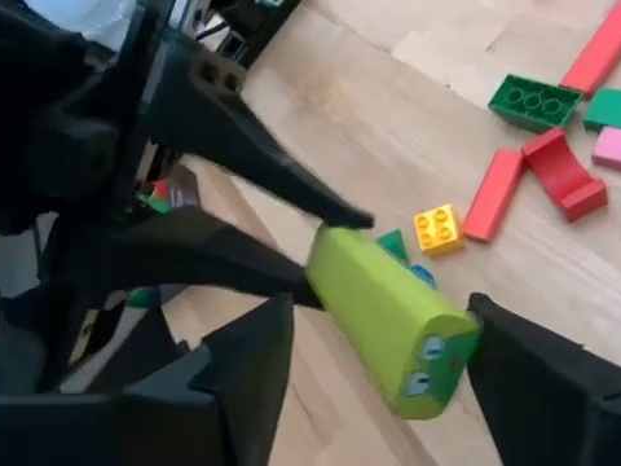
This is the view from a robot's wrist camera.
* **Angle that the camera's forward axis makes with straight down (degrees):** 43 degrees
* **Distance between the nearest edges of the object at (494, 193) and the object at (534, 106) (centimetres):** 1.9 cm
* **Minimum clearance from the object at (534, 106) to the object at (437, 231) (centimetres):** 8.2 cm
